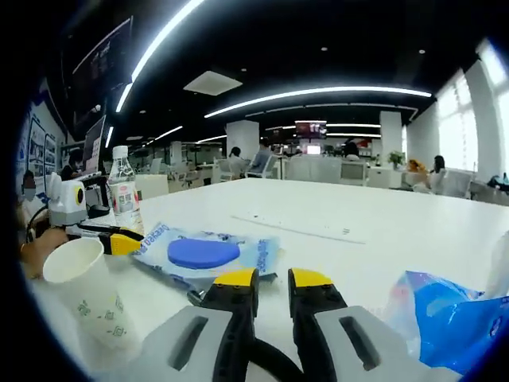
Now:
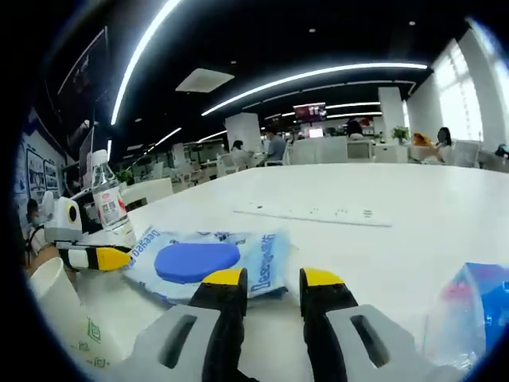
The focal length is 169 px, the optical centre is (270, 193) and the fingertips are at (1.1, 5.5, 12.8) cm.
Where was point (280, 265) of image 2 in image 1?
[272, 263]
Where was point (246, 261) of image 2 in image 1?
[246, 257]
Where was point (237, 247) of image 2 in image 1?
[238, 246]
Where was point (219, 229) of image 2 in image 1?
[222, 231]
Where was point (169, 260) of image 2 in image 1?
[181, 251]
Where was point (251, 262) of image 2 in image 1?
[250, 257]
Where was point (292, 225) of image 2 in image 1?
[282, 234]
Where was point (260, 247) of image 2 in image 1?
[257, 247]
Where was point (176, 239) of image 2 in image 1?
[183, 235]
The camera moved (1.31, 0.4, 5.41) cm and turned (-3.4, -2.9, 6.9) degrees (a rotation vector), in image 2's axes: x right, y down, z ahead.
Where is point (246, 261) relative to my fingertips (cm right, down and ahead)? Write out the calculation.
Match in image 1: (246, 257)
Lens distortion: small
Corrected for the turn = (246, 257) rotated by (3.4, 2.9, -6.9) degrees = (262, 247)
Shift in x = 262 - 246 = 16 px
Pixels from centre = 262 - 270 = -8 px
Depth = (focal length * move right - pixels from centre * move ahead) / shift = (169 * 1.31 - (-8) * 5.41) / 16 = (221.39 - (-43.28)) / 16 = 264.67 / 16 = 16.5 cm
Right of the camera ≈ -2.4 cm
Down from the camera ≈ 7.0 cm
Offset = (right, down, depth) - fingertips = (-2.4, 7.0, 16.5) - (1.1, 5.5, 12.8) = (-3.5, 1.5, 3.7) cm
Between the fingers? no
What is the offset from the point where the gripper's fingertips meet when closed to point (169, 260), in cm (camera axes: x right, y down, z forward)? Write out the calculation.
Match in image 1: (181, 251)
Lens distortion: too large to triangulate
Depth ≈ 14.9 cm
Right of the camera ≈ -10.9 cm
Down from the camera ≈ 7.2 cm
Offset = (right, down, depth) - fingertips = (-10.9, 7.2, 14.9) - (1.1, 5.5, 12.8) = (-12.0, 1.7, 2.1) cm
Between the fingers? no
